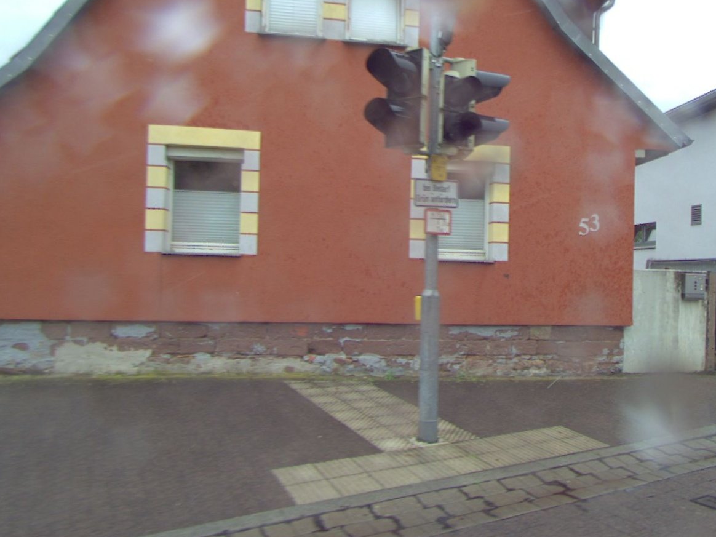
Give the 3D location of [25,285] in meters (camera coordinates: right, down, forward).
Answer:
(-3.62, 0.18, 7.06)

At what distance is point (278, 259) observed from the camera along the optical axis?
23.7 ft

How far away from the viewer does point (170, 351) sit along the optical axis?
7.23m

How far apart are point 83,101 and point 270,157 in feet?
6.94

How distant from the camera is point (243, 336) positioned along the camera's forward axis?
728 centimetres

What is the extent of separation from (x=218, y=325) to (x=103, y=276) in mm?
1359

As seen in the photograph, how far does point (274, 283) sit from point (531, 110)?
3778 mm

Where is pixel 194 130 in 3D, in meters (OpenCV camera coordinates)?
(-1.85, -1.52, 7.13)

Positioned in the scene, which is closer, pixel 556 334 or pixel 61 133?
pixel 61 133

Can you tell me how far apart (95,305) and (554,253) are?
5.44 m

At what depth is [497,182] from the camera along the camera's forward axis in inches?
291

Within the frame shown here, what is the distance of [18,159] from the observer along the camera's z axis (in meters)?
7.04

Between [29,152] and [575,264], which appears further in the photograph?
[575,264]

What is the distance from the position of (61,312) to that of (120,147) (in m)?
1.87

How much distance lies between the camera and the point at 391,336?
7.38 meters

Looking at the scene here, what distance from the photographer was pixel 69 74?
705cm

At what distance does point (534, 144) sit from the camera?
24.3ft

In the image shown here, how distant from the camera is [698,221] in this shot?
1518 cm

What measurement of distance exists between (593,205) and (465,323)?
7.17ft

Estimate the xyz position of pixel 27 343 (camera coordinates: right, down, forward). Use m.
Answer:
(-3.61, 0.79, 7.10)
